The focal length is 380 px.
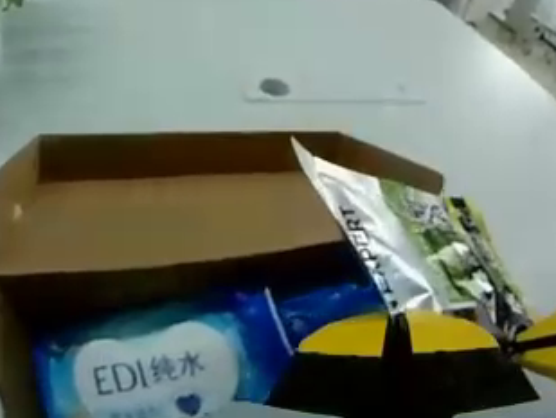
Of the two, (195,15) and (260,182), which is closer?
(260,182)

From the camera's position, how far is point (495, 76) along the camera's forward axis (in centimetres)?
69.6

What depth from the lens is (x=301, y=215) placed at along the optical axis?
0.974ft

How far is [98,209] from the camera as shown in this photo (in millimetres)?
272

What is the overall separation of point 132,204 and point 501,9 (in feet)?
16.421

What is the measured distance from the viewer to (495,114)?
57.5cm

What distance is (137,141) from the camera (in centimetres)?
31.7

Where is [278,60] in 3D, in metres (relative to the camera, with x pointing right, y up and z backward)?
(-0.007, 0.221, -0.548)

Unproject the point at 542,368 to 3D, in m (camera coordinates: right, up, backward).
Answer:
(0.109, -0.078, -0.130)

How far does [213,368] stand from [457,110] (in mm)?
540

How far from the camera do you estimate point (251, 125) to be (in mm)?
437

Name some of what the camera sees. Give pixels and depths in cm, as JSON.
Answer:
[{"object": "blue wipes pack", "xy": [153, 372], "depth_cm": 20.7}, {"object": "white table", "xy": [188, 38], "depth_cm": 54.6}, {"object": "shoe box", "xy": [153, 209], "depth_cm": 28.4}]

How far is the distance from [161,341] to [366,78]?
49.6 centimetres

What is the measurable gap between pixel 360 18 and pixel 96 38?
1.816 feet

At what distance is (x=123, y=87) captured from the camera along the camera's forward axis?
44.0cm

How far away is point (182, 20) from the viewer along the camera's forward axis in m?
0.581

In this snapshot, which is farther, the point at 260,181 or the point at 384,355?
the point at 260,181

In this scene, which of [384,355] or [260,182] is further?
[260,182]
